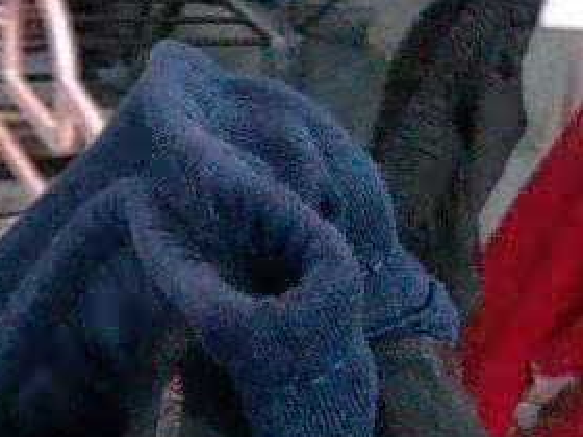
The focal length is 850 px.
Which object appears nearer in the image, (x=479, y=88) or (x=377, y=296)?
(x=377, y=296)

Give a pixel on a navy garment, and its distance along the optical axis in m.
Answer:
[261,346], 0.061 m

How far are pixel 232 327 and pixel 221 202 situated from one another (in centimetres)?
1.4

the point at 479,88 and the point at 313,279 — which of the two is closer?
the point at 313,279

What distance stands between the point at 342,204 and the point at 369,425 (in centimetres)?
2.8

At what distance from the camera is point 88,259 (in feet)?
0.302

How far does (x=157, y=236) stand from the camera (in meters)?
0.076

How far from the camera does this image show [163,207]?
0.081 m

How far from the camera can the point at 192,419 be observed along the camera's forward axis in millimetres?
62

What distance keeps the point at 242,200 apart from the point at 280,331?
0.046 feet

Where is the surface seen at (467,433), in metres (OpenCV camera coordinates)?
(0.014, 0.017, 0.067)

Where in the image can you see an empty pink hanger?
(21, 55)

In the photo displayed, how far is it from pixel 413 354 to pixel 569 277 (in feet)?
1.827

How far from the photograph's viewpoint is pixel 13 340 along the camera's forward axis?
10.0cm

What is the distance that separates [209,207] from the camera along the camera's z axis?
0.073 meters

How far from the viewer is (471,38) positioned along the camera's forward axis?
0.453 metres

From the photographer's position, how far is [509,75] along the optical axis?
46.3 cm

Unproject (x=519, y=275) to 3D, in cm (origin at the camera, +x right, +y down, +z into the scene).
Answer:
(16.7, 4.3, 63.8)

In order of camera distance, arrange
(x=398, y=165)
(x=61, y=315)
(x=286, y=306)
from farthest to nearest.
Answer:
(x=398, y=165) → (x=61, y=315) → (x=286, y=306)
